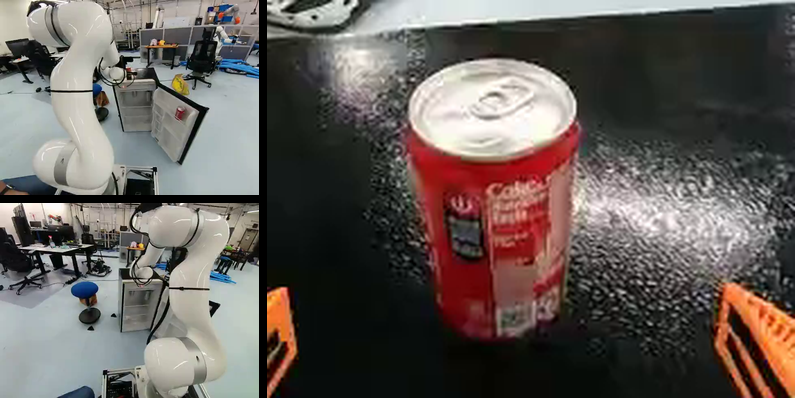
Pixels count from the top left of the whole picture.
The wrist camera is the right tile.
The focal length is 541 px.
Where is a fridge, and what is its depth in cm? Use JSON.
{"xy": [674, 127], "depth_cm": 32.7}
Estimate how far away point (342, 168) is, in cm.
30.3
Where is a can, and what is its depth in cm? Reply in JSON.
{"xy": [496, 209], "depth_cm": 17.4}
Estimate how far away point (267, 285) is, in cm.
24.9
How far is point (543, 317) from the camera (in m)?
0.23
